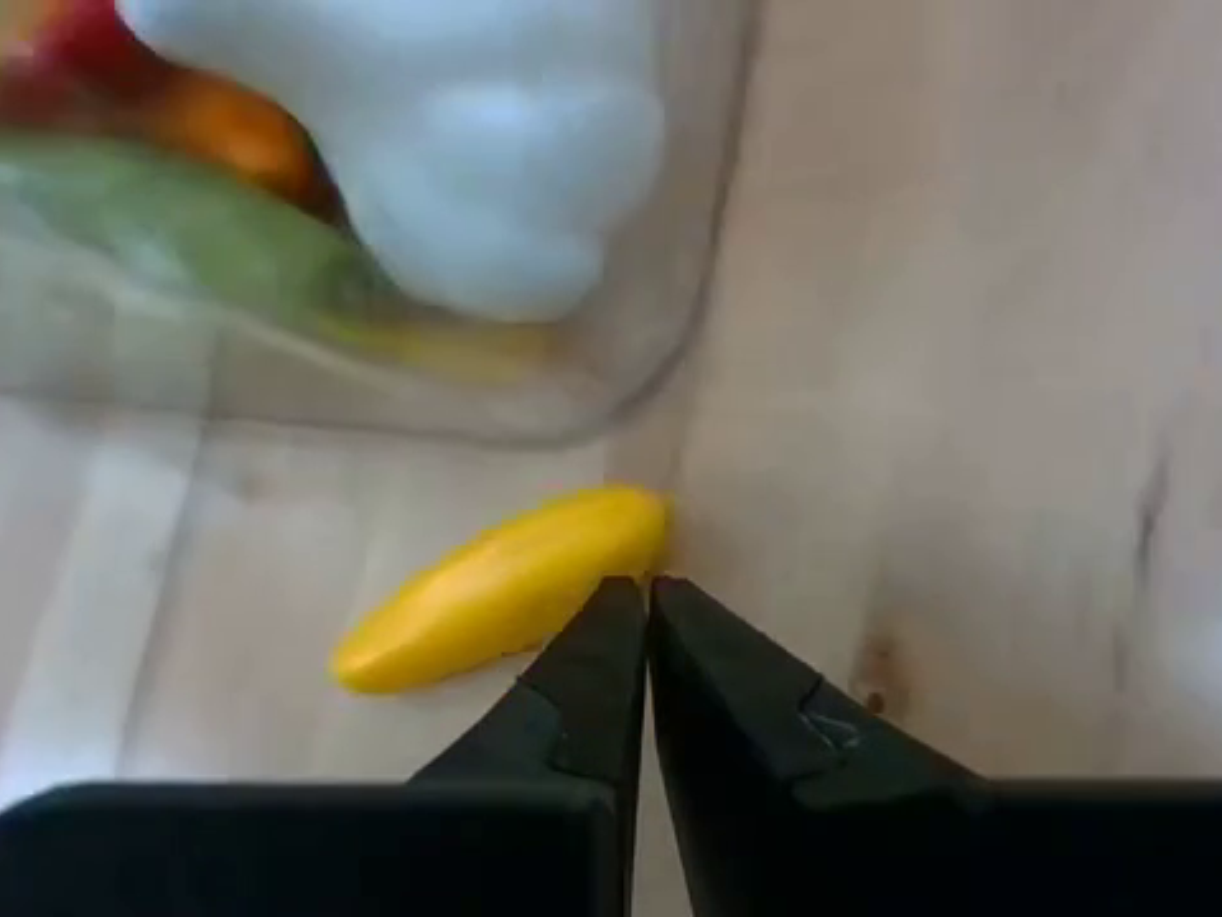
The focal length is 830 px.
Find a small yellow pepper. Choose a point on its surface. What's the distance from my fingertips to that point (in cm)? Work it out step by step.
Where the fingertips would meet: at (646, 610), depth ≈ 11.0 cm
Small yellow pepper: at (500, 587), depth ≈ 12.3 cm
Forward = object depth − fingertip depth = 12.3 − 11.0 = 1.3 cm
Right of the fingertips ≈ -2.1 cm
Down from the fingertips ≈ -0.1 cm
Total distance = √(forward² + right² + down²) = √(1.3² + (-2.1)² + (-0.1)²) = 2.5 cm
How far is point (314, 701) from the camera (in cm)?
15.1
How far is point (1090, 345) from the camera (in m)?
0.109
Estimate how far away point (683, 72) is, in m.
0.145
